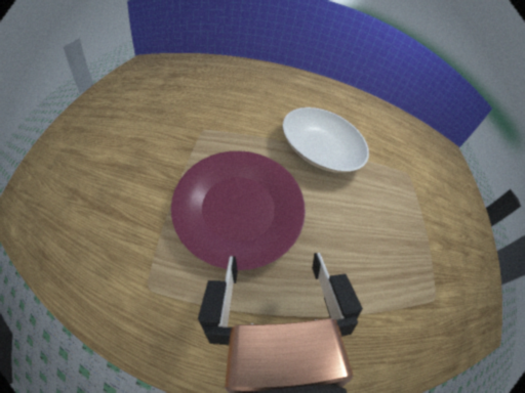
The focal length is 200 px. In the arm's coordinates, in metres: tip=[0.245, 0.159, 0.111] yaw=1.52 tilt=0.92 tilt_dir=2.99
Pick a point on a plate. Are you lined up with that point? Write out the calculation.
Plate: at (238, 210)
Spot straight below the gripper: (267, 271)
Error right in the picture ≈ -0.033 m
Error up in the picture ≈ 0.071 m
Picture right, in the arm's axes = (cos(yaw), sin(yaw)) = (cos(1.52), sin(1.52)) = (0.051, 0.999)
Picture up, in the arm's axes = (-sin(yaw), cos(yaw)) = (-0.999, 0.051)
Move = error right × picture right + error up × picture up = -0.033 × (0.051, 0.999) + 0.071 × (-0.999, 0.051) = (-0.073, -0.029) m
New position = tip + move = (0.245, 0.159) + (-0.073, -0.029) = (0.172, 0.130) m
Length of the move = √((-0.073)² + (-0.029)²) = 0.079 m
Lined up (within 0.02 m)? 0.079 ≥ 0.02, so no
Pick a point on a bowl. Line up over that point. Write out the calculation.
Bowl: at (325, 139)
Spot straight below the gripper: (267, 271)
Error right in the picture ≈ 0.111 m
Error up in the picture ≈ 0.214 m
Picture right, in the arm's axes = (cos(yaw), sin(yaw)) = (cos(1.52), sin(1.52)) = (0.051, 0.999)
Picture up, in the arm's axes = (-sin(yaw), cos(yaw)) = (-0.999, 0.051)
Move = error right × picture right + error up × picture up = 0.111 × (0.051, 0.999) + 0.214 × (-0.999, 0.051) = (-0.208, 0.122) m
New position = tip + move = (0.245, 0.159) + (-0.208, 0.122) = (0.037, 0.281) m
Length of the move = √((-0.208)² + 0.122²) = 0.241 m
Lined up to begin with (within 0.02 m)? 0.241 ≥ 0.02, so no
